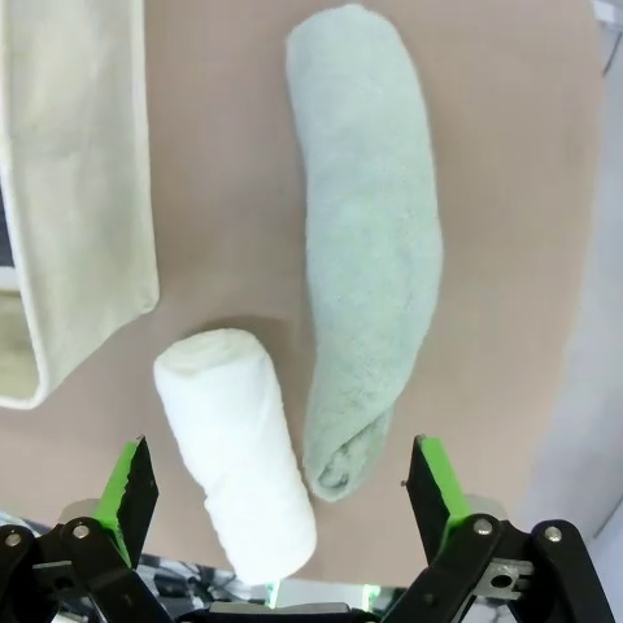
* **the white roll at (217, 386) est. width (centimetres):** 7.8
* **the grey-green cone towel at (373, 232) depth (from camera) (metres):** 0.176
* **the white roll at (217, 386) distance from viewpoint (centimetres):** 30.9
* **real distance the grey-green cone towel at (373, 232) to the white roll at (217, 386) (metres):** 0.170
